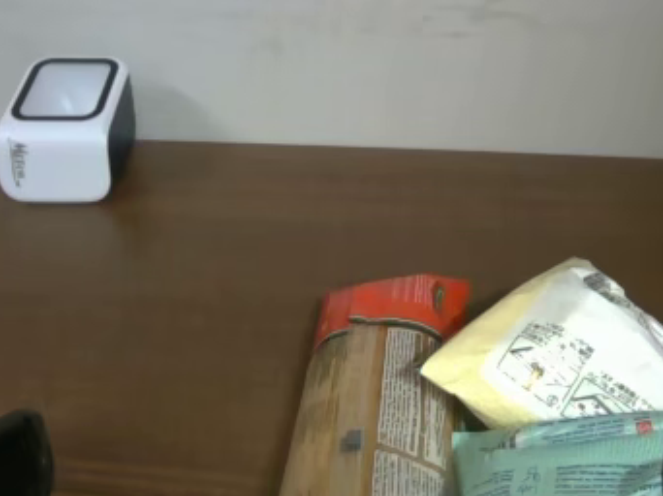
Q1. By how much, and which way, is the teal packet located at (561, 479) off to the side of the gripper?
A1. Right: 0.072 metres.

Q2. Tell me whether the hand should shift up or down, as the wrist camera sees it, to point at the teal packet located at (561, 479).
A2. Down.

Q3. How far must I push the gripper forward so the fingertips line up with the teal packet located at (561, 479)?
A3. 0.090 metres.

